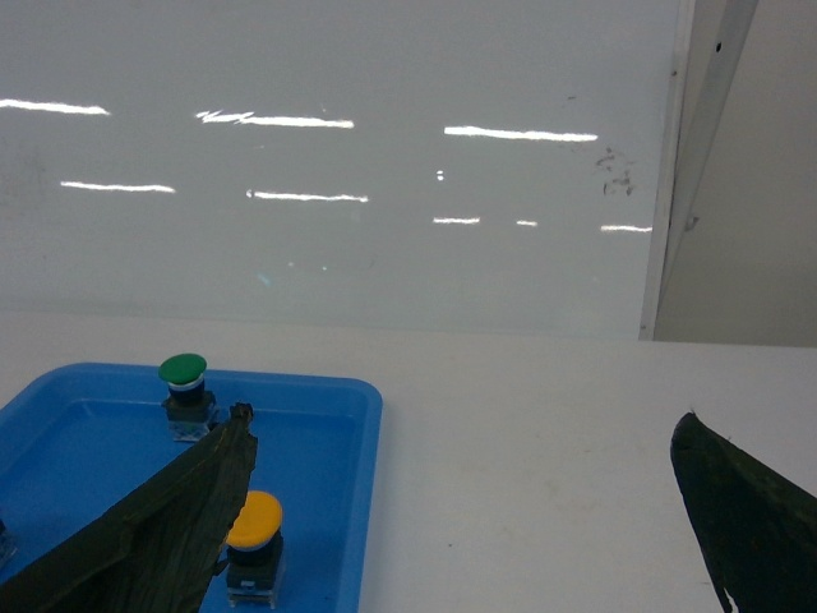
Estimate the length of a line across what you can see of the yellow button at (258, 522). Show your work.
Real size ≈ 3.5 cm
Endpoints: (245, 551), (271, 494)
Apparent size = √((271 − 245)² + (551 − 494)²) = 63 px
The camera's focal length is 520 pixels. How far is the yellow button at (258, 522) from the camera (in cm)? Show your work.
Distance from the camera = focal length × real size ÷ apparent size = 520 × 3.5 ÷ 63 = 28.9 cm
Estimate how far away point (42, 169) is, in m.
0.625
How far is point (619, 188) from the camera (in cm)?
63.6
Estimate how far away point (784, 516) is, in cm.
7.4
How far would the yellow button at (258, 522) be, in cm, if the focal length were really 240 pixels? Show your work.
Distance from the camera = focal length × real size ÷ apparent size = 240 × 3.5 ÷ 63 = 13.3 cm
